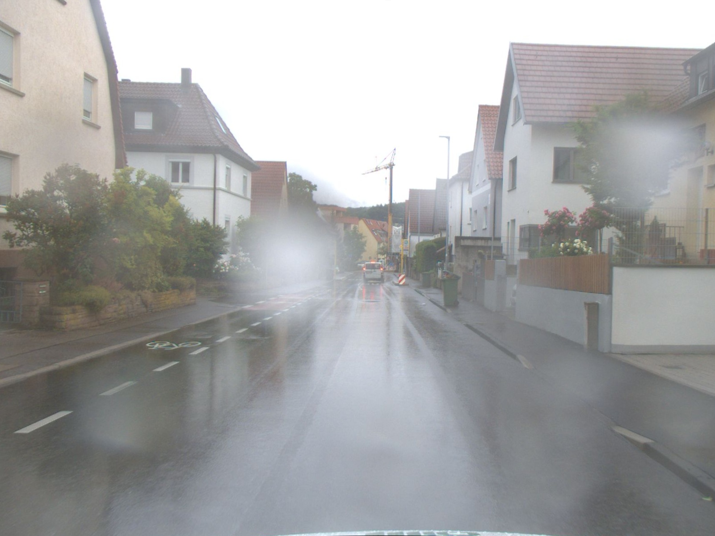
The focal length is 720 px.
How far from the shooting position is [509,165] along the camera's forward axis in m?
33.4

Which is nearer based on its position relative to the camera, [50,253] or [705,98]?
[50,253]

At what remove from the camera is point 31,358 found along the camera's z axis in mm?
11535

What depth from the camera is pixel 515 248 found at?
32.3 metres

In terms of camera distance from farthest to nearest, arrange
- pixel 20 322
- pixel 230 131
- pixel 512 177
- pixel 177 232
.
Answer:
1. pixel 230 131
2. pixel 512 177
3. pixel 177 232
4. pixel 20 322

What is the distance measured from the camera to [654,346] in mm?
11748

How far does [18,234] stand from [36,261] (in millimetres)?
2636

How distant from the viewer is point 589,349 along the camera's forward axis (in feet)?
40.6

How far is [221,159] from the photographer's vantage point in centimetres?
3860

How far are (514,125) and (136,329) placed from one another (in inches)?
823

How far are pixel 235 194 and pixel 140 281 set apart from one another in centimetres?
2071

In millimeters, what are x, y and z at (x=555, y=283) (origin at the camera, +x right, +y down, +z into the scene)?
(4394, 323, 15844)

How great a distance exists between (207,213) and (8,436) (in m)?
22.2

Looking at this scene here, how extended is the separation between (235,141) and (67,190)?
29.3 meters

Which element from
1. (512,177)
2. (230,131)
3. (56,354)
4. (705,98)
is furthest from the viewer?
(230,131)

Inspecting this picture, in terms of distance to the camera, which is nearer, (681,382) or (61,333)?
(681,382)

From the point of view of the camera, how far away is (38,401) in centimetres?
1532

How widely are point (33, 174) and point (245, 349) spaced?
24.4 meters

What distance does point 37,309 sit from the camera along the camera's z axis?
1492cm

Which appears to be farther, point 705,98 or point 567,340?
point 705,98

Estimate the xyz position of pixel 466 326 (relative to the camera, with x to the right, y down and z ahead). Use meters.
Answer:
(2.83, 1.46, 18.73)

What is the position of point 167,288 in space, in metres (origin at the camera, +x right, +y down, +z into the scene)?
(-5.80, 0.60, 22.34)

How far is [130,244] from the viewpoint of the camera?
1760 centimetres
